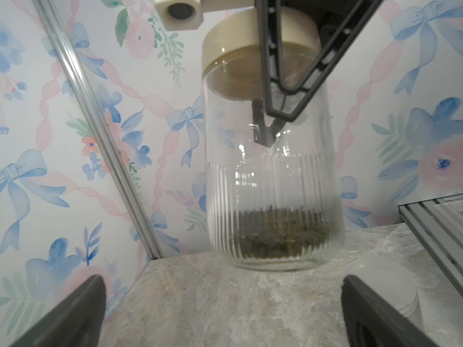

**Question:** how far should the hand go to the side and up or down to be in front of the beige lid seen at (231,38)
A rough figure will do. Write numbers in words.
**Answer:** zero centimetres right; eight centimetres up

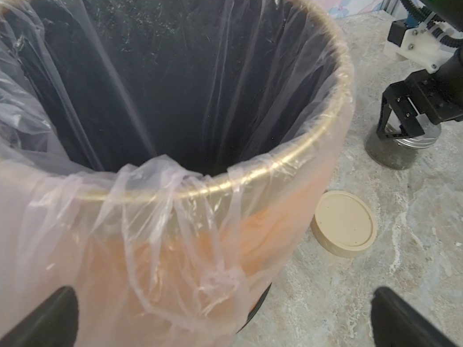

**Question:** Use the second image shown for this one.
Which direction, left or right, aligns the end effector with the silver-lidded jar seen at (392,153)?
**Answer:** right

